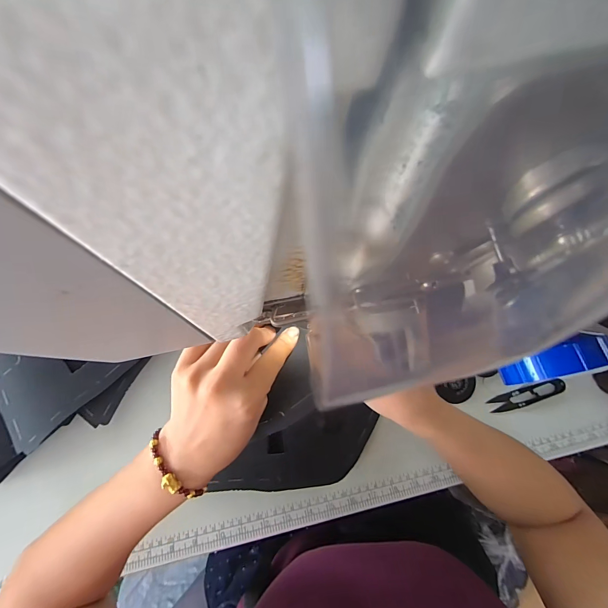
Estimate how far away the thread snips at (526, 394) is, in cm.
41.7
